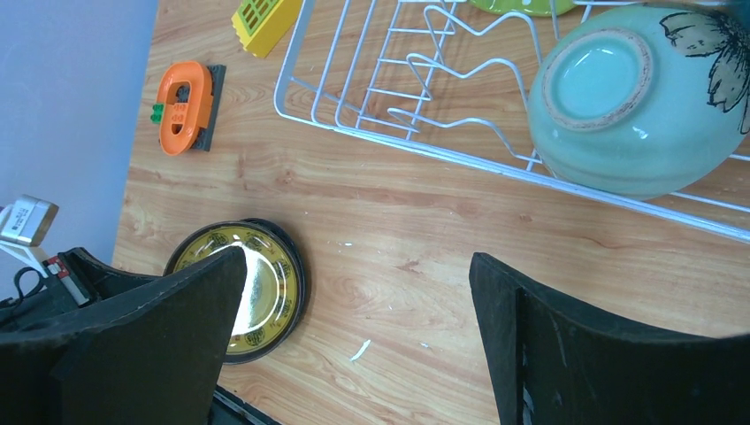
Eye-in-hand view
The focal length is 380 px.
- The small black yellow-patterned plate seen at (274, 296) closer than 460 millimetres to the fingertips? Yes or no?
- yes
